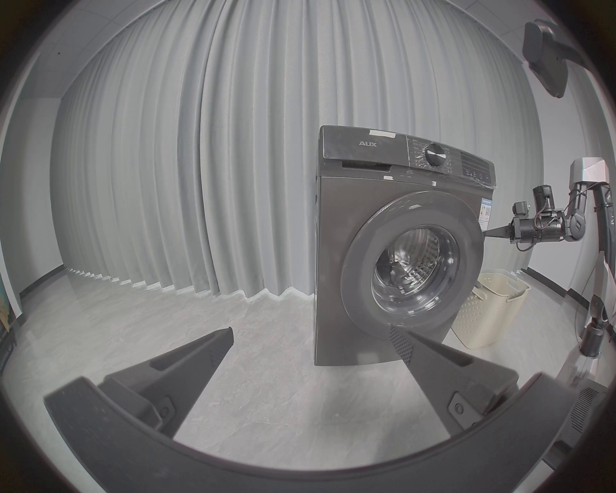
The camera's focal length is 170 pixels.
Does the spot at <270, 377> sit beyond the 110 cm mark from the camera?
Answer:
no
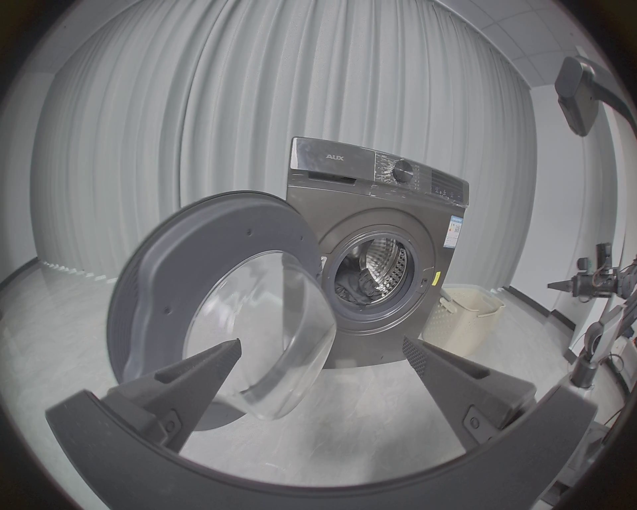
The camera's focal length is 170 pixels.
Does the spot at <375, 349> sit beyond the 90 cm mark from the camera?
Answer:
no
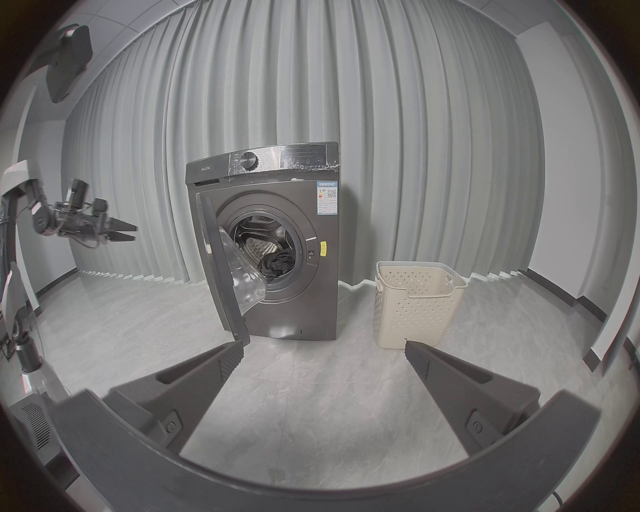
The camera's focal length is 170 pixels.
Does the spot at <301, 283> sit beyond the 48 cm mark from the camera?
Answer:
yes
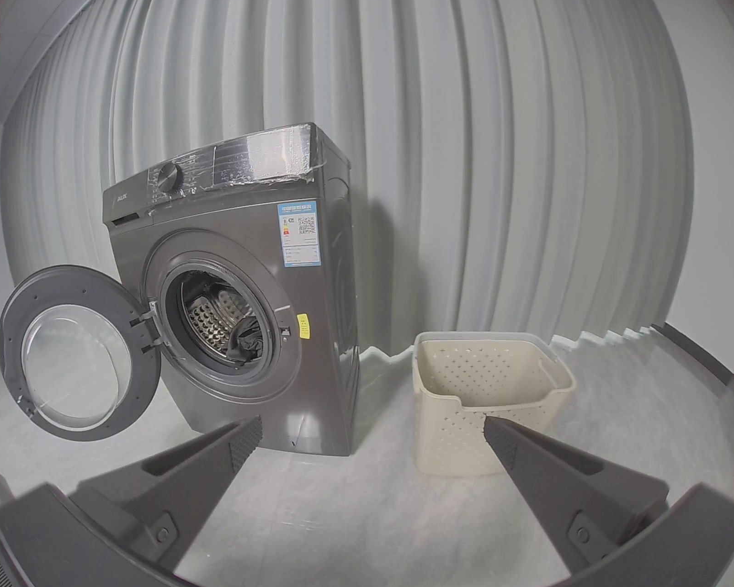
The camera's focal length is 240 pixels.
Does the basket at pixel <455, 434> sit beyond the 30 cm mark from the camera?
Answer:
yes
